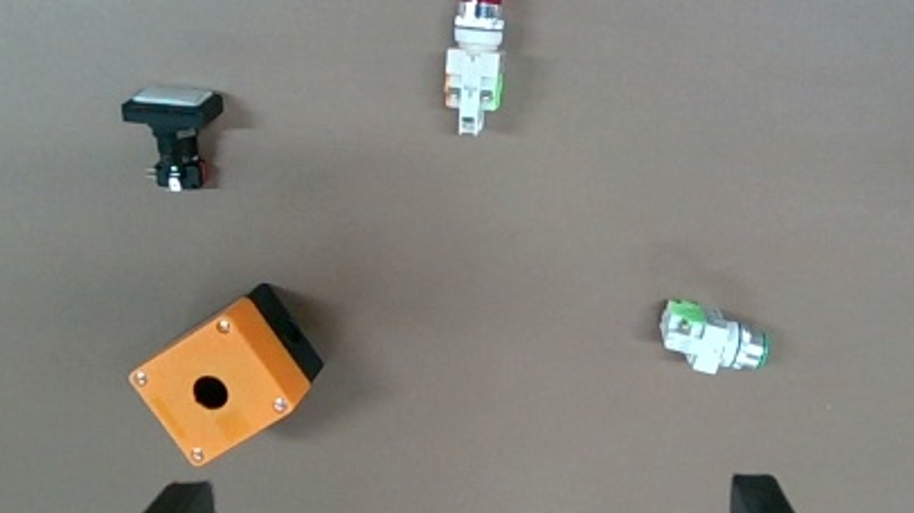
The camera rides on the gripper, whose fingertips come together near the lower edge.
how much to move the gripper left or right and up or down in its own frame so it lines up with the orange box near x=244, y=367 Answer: left: 16.2 cm and down: 8.6 cm
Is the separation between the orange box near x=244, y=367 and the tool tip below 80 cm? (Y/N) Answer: Y
